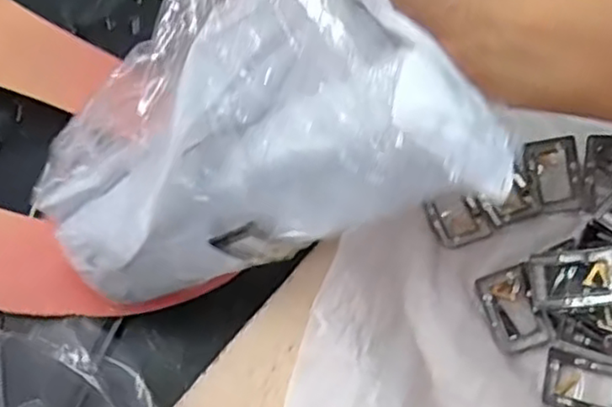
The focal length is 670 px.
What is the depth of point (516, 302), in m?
0.339
